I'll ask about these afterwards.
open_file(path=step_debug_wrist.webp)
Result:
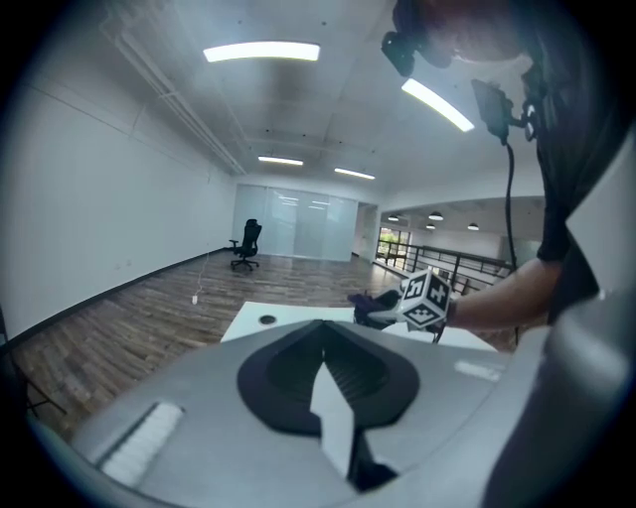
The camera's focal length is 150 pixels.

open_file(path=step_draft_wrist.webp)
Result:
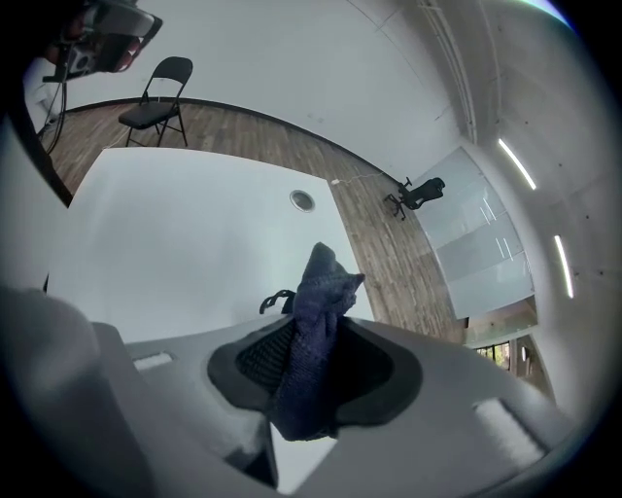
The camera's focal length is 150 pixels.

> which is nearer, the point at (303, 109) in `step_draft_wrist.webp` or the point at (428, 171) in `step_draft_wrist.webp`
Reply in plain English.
Between the point at (303, 109) in `step_draft_wrist.webp` and the point at (428, 171) in `step_draft_wrist.webp`, the lens is nearest to the point at (303, 109) in `step_draft_wrist.webp`.
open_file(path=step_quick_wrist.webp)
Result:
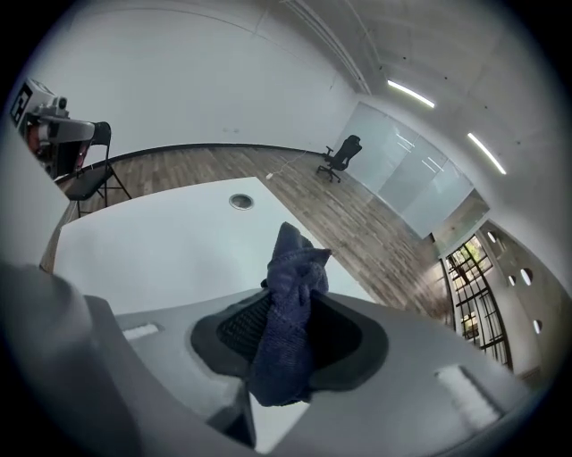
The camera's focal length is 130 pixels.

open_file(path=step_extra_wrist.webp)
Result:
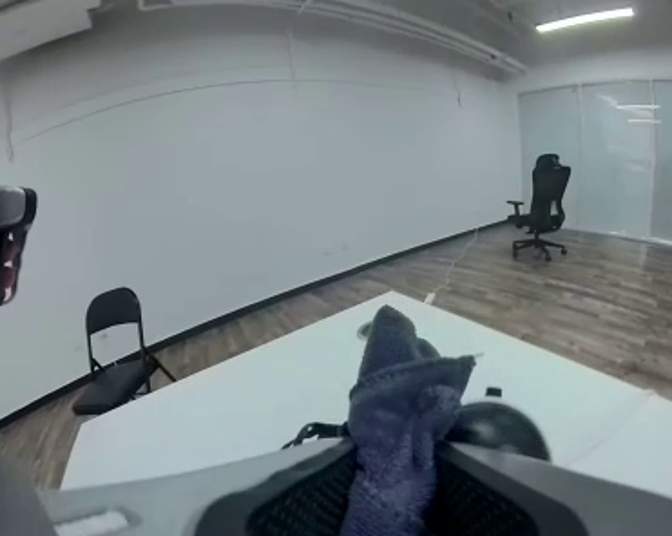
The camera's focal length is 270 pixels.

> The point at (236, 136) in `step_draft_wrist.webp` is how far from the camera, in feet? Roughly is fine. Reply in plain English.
The point at (236, 136) in `step_draft_wrist.webp` appears at a camera distance of 5 feet.
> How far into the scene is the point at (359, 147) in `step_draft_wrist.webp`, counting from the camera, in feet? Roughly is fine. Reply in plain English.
The camera sees the point at (359, 147) in `step_draft_wrist.webp` at a depth of 9 feet.
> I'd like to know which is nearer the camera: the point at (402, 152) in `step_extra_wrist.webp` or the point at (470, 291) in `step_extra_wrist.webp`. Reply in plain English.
In the depth comparison of the point at (402, 152) in `step_extra_wrist.webp` and the point at (470, 291) in `step_extra_wrist.webp`, the closer one is the point at (470, 291) in `step_extra_wrist.webp`.
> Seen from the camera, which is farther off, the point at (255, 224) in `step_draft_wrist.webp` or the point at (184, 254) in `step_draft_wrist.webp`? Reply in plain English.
Depth comparison of the point at (255, 224) in `step_draft_wrist.webp` and the point at (184, 254) in `step_draft_wrist.webp`: the farther is the point at (255, 224) in `step_draft_wrist.webp`.
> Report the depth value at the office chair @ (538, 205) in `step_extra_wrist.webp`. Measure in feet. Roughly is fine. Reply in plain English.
The camera sees the office chair @ (538, 205) in `step_extra_wrist.webp` at a depth of 7 feet.
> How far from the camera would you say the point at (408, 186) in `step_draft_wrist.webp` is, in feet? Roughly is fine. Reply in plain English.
The point at (408, 186) in `step_draft_wrist.webp` appears at a camera distance of 13 feet.
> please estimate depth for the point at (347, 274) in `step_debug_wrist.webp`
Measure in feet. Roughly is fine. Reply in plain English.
The camera is separated from the point at (347, 274) in `step_debug_wrist.webp` by 12 feet.
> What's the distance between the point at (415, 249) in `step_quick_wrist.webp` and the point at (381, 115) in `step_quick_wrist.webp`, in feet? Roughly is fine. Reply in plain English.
Between the point at (415, 249) in `step_quick_wrist.webp` and the point at (381, 115) in `step_quick_wrist.webp`, the distance is 12 feet.
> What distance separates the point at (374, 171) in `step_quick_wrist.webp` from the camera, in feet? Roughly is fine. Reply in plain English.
The distance from the camera to the point at (374, 171) in `step_quick_wrist.webp` is 11 feet.
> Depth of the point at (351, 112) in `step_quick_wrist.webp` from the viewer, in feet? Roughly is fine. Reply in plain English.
The point at (351, 112) in `step_quick_wrist.webp` is at a depth of 11 feet.
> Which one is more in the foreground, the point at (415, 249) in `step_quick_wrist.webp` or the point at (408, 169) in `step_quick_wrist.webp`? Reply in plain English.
Between the point at (415, 249) in `step_quick_wrist.webp` and the point at (408, 169) in `step_quick_wrist.webp`, the one closer to the camera is the point at (415, 249) in `step_quick_wrist.webp`.
